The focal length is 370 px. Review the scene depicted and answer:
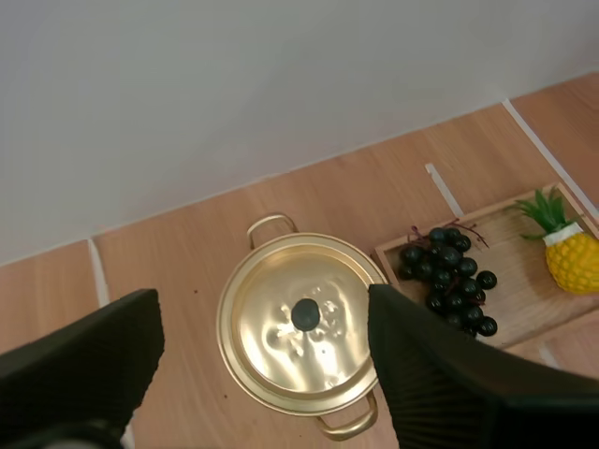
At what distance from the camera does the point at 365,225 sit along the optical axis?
46.8 cm

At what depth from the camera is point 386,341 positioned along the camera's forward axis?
0.330 feet

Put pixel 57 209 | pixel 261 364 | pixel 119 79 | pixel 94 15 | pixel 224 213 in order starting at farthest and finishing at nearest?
1. pixel 224 213
2. pixel 57 209
3. pixel 261 364
4. pixel 119 79
5. pixel 94 15

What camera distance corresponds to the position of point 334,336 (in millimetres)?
337

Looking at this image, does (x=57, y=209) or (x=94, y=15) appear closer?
(x=94, y=15)

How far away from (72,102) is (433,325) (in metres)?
0.322

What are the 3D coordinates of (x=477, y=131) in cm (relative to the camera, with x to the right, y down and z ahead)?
(25.0, -13.4, 52.8)

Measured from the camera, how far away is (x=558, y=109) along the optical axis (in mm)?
541

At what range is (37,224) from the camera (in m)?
0.408

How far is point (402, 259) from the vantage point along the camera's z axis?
40.8cm

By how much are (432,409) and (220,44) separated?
301 millimetres

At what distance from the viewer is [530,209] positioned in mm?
421

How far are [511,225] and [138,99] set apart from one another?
0.442 m

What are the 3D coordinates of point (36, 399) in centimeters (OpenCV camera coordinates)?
(-5.0, 3.3, 6.6)

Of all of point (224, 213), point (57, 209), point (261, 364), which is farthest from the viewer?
point (224, 213)

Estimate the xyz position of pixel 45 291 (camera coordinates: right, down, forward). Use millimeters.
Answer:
(-317, 83, 437)

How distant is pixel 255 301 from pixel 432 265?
19.3 cm

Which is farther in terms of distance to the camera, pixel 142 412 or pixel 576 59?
pixel 576 59

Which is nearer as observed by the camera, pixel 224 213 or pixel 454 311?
pixel 454 311

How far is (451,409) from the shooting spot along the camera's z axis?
0.065 metres

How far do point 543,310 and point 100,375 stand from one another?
0.460m

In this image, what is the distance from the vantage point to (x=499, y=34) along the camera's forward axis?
16.13 inches

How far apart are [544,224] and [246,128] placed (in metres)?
0.353
